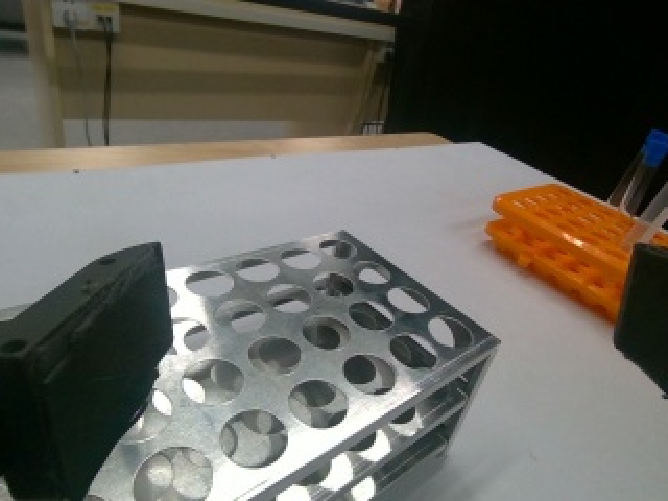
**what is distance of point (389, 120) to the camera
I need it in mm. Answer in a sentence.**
Point (389, 120) is at a depth of 1652 millimeters.

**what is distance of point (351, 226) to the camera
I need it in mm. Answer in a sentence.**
Point (351, 226) is at a depth of 414 millimeters.

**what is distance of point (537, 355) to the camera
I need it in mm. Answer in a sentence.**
Point (537, 355) is at a depth of 304 millimeters.

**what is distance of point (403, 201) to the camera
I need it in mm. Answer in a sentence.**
Point (403, 201) is at a depth of 482 millimeters.

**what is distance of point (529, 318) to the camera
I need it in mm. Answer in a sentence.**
Point (529, 318) is at a depth of 341 millimeters.

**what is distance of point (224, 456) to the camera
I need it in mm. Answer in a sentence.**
Point (224, 456) is at a depth of 125 millimeters.

